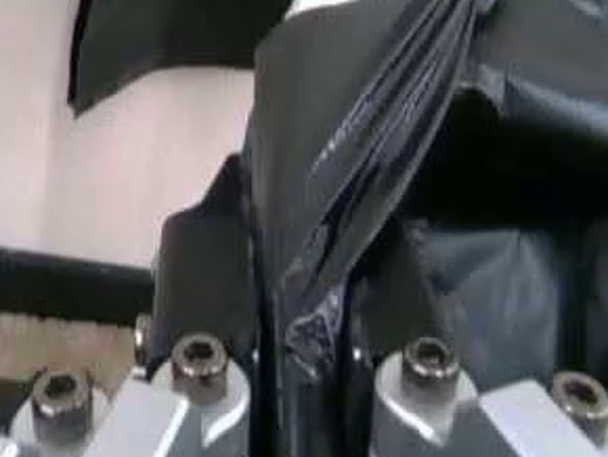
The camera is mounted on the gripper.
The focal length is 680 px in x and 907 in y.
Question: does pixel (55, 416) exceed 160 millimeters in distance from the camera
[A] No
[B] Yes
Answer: A

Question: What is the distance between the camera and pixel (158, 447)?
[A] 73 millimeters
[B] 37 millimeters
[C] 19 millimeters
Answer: A

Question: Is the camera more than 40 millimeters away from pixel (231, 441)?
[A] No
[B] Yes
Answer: B

